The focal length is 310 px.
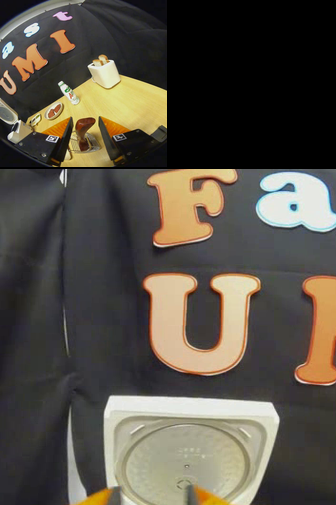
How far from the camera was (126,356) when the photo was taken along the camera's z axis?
3.182ft

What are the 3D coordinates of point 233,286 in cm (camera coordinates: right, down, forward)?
(17.6, -15.6, 79.8)

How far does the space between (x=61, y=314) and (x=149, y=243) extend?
15.72 inches

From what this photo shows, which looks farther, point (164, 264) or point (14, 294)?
point (164, 264)

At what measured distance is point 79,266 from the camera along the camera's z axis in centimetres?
99.0

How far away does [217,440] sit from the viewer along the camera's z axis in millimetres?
393

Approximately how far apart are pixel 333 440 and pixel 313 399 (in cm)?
14.4

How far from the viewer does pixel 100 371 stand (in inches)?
38.86

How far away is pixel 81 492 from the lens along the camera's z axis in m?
1.03

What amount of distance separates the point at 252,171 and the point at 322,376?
0.69 metres

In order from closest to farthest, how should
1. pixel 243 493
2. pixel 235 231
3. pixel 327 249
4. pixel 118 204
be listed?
pixel 243 493
pixel 327 249
pixel 235 231
pixel 118 204

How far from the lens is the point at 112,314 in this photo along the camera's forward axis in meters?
0.98

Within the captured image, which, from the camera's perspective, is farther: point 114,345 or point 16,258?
point 114,345

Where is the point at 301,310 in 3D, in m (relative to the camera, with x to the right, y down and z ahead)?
(0.342, -0.084, 0.730)

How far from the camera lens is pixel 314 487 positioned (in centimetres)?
68.8

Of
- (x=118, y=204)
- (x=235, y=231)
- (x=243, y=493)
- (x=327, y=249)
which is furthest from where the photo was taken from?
(x=118, y=204)

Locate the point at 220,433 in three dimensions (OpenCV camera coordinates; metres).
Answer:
(0.072, 0.148, 0.388)

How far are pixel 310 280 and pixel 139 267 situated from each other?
50.5 centimetres

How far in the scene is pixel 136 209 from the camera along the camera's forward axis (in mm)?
904

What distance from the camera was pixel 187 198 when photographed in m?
0.84

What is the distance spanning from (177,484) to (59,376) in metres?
0.68

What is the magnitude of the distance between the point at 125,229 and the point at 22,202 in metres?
0.35

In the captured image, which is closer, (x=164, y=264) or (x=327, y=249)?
(x=327, y=249)
